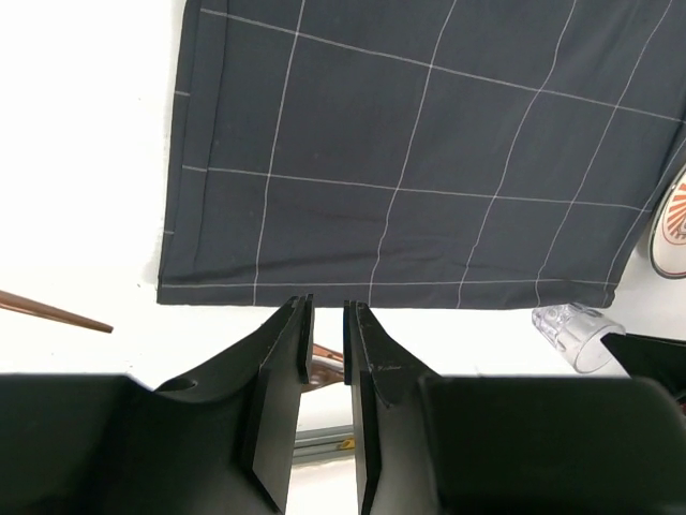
Measured from the fingertips, the cloth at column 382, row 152 is 18.5 centimeters away.
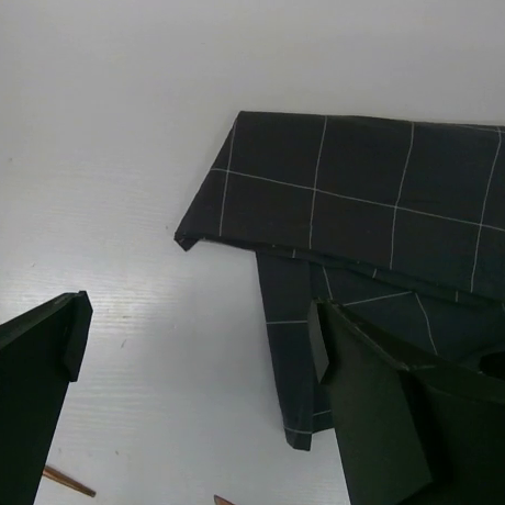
Measured from the fingertips, the cloth at column 413, row 223 is 36.2 centimeters away.
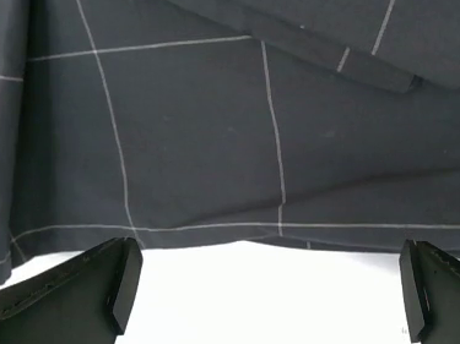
Measured from the fingertips, the cloth at column 320, row 72 is 10.3 centimeters away.
